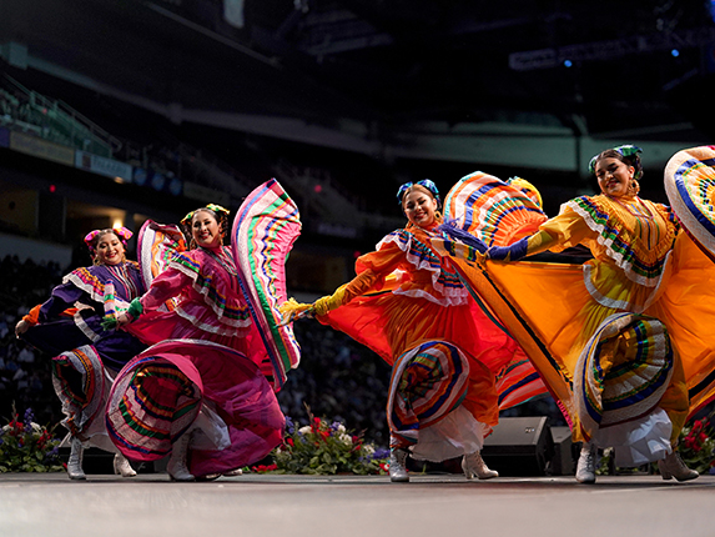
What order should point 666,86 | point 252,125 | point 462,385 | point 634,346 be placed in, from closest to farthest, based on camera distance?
point 634,346
point 462,385
point 666,86
point 252,125

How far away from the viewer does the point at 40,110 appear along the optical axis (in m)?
16.2

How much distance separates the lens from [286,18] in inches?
823

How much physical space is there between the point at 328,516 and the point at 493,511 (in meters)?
0.49

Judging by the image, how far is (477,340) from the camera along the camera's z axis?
4916 mm

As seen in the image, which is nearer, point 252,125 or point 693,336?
point 693,336

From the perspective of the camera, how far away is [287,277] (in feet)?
76.7

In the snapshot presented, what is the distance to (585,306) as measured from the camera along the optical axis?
166 inches

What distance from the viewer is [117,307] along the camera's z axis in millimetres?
5479

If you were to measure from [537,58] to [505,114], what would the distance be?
726 cm

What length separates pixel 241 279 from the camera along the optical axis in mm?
5068

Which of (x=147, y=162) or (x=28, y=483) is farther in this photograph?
(x=147, y=162)

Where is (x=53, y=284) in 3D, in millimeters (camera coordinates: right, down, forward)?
(-4927, 253, 13873)

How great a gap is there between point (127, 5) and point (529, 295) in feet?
52.0

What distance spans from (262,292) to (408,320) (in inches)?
34.6

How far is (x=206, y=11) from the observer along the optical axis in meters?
19.5

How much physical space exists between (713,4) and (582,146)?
29.7 feet

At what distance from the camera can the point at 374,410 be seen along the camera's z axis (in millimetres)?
13922

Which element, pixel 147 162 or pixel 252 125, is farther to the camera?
pixel 252 125

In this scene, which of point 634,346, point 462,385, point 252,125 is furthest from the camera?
point 252,125

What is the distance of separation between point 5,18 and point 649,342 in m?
16.6

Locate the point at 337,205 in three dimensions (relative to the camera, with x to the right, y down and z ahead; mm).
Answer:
(-518, -1648, 22088)

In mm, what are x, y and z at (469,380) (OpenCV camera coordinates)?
(644, 640, 4809)
